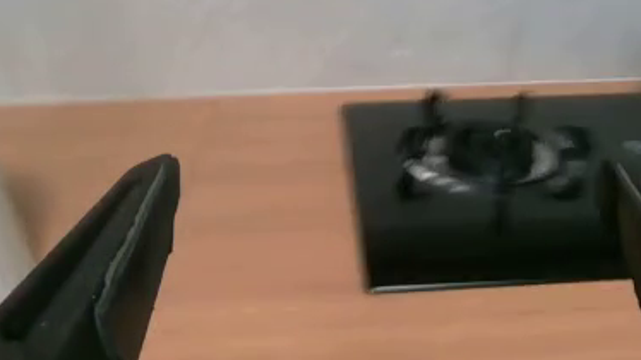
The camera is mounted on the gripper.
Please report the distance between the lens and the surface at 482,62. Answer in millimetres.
around 930 millimeters

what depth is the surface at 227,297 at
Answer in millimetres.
around 451 millimeters

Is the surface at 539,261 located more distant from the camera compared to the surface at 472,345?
yes

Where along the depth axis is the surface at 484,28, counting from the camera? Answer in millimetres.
around 901 millimeters

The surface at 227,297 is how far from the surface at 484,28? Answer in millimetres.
around 662 millimeters

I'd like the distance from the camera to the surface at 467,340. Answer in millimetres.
around 412 millimeters

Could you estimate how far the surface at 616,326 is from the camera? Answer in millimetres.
around 409 millimeters

